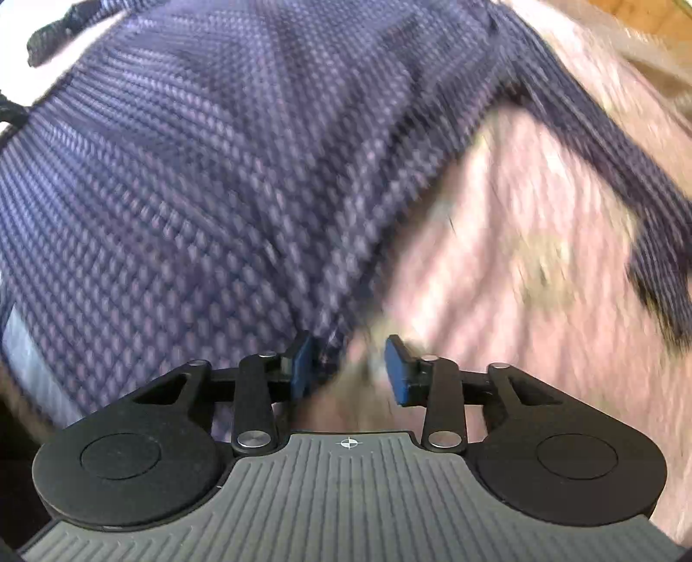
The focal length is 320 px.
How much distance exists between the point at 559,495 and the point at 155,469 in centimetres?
7.5

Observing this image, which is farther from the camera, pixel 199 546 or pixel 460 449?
pixel 460 449

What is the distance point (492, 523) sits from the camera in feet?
0.13

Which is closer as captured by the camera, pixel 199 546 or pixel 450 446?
pixel 199 546

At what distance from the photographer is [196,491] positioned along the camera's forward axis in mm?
44

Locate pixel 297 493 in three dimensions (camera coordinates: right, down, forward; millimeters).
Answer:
(-10, 34, 47)

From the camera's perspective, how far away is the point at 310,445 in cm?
6.0

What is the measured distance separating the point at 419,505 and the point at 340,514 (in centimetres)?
1.3

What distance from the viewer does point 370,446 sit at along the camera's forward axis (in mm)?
60

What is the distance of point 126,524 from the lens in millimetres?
33

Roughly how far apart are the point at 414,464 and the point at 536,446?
0.087 feet

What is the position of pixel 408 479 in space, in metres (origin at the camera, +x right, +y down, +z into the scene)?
(0.010, 0.034, 0.051)

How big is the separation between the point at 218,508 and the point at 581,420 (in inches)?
3.14

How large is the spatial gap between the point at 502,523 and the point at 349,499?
0.03 meters

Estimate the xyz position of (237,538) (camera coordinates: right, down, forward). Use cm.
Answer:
(-1.8, 3.7, 3.7)

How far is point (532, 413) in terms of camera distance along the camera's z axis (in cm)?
6.5

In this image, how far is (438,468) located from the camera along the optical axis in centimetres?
5.3

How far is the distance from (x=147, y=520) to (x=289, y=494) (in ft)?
0.09

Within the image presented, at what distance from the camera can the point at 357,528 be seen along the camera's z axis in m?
0.04
